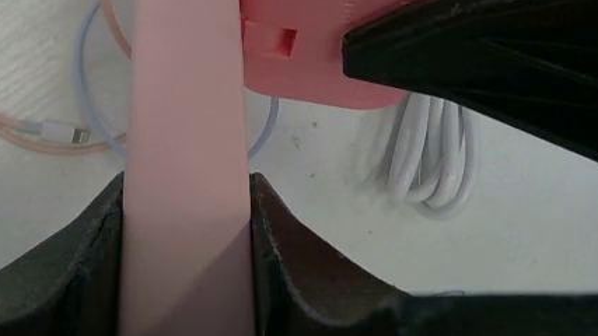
Prompt: Putting the plug at (328, 14) into the spot the long pink power strip at (184, 28) currently occupies means moving it which way in the image, right or left?
Response: Left.

Prompt: In image coordinates where x increases rightward, what sign, positive or negative, does the horizontal displacement from the long pink power strip at (184, 28) to the plug at (328, 14) have?
Response: Positive.

